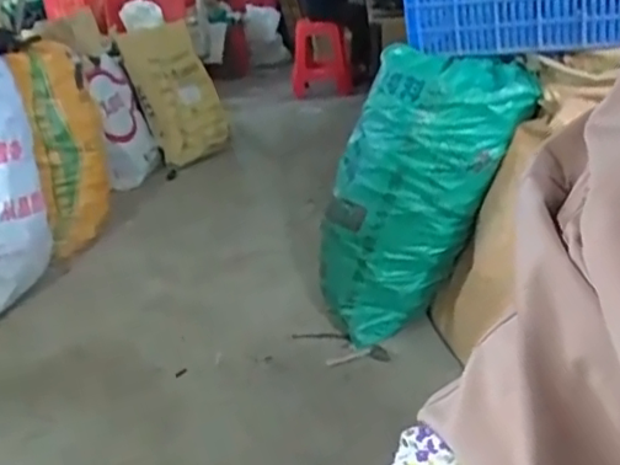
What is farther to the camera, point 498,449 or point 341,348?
point 341,348

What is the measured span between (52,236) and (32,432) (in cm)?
85.9

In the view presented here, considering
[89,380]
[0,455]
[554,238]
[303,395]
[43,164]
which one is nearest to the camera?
[554,238]

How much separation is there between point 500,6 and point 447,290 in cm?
72.6

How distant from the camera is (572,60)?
5.431 feet

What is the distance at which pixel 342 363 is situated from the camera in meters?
1.83

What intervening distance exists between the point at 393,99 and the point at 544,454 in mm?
1522

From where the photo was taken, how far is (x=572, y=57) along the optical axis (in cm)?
165.7

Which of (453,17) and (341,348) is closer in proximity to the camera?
(453,17)

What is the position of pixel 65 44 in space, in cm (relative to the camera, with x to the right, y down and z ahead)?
(-87.7, -67.4, 258.4)

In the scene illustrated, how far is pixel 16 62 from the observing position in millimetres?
2226

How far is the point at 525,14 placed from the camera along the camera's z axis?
5.392ft

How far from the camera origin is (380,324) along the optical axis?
1.92 metres

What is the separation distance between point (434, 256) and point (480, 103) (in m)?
0.41

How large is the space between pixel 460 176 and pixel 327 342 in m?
0.56

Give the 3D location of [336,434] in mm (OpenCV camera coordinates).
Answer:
(58, 441, 1574)

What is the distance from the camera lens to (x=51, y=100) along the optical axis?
8.073 feet

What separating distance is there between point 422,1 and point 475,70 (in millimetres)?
204

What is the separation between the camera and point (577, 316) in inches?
10.49

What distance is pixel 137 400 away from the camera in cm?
182.7

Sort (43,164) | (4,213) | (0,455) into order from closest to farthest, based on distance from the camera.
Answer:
(0,455), (4,213), (43,164)

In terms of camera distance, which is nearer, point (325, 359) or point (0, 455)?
point (0, 455)

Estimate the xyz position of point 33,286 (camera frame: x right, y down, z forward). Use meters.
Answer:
(-0.879, 0.170, 2.289)
